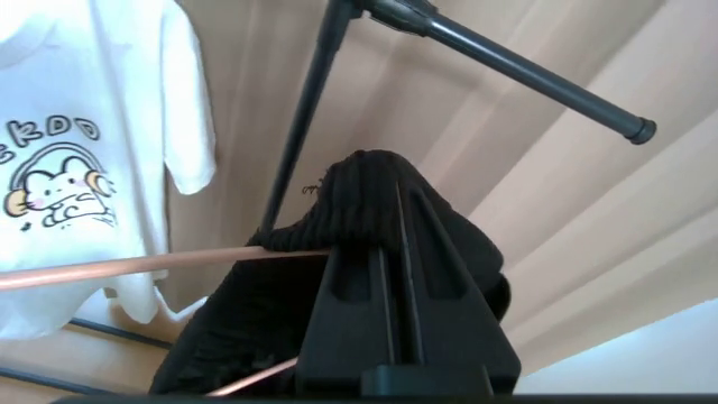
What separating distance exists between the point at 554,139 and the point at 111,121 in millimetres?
601

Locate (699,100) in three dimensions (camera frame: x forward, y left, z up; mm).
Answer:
(431, -419, 126)

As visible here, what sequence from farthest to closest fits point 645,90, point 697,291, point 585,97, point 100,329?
point 100,329 → point 697,291 → point 645,90 → point 585,97

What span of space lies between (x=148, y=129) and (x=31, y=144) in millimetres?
125

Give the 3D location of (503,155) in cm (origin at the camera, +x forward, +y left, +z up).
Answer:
(56.3, -23.1, 7.6)

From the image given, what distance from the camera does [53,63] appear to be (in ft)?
1.257

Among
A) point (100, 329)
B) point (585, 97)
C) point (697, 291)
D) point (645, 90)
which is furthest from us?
point (100, 329)

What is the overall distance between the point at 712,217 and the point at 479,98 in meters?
0.406

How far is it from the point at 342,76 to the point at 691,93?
1.462ft

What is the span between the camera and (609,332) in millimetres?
771

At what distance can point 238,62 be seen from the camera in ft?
1.841

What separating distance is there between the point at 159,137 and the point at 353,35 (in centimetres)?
30.6

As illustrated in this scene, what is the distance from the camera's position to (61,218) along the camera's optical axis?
0.490 metres

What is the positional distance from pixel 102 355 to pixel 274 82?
0.998 m

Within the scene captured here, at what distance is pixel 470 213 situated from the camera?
663mm

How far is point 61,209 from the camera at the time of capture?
1.587 feet

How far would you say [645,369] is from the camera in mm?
825

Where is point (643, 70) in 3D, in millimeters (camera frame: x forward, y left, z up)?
(420, -341, 159)

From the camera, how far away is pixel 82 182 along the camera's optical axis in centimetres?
47.9

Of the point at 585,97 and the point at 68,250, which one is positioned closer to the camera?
the point at 585,97

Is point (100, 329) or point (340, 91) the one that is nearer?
point (340, 91)

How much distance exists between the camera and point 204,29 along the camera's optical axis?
523mm
